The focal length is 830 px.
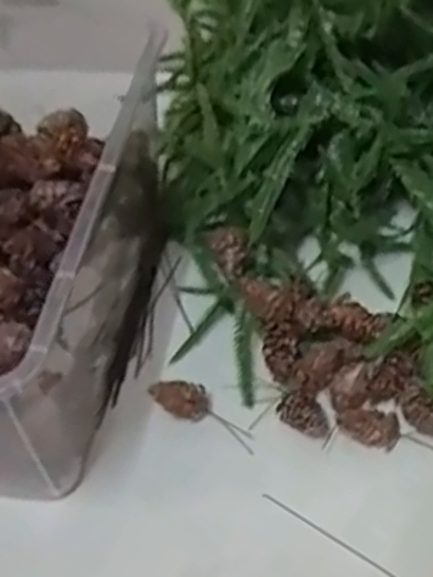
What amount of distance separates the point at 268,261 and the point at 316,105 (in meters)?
0.110

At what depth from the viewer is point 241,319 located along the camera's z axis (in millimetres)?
554

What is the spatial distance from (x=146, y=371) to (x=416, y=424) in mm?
177

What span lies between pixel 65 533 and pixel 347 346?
202 millimetres

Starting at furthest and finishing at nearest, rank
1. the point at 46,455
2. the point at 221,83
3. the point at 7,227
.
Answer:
the point at 221,83 → the point at 7,227 → the point at 46,455

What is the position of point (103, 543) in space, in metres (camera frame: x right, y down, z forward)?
(-0.064, 0.146, 0.472)

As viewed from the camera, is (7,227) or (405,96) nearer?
(7,227)

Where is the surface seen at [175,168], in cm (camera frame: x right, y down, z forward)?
(-2.9, -8.7, 62.8)

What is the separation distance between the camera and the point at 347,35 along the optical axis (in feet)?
1.904

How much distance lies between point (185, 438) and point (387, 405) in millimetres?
125

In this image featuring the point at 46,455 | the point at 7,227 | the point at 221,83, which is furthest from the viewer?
the point at 221,83

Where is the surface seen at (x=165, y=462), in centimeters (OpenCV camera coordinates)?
(-3.0, 10.4, 49.1)

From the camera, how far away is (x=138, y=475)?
490mm

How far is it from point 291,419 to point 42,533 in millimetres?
157

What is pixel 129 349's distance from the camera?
21.83 inches

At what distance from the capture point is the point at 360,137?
562 mm

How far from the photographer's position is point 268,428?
1.639 feet

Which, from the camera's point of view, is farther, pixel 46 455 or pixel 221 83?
pixel 221 83

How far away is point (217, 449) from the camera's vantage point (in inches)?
19.43

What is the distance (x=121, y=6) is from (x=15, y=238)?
500 mm

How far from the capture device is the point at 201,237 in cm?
58.4

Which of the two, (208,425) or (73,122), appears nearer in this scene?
(208,425)

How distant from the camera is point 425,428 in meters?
0.484
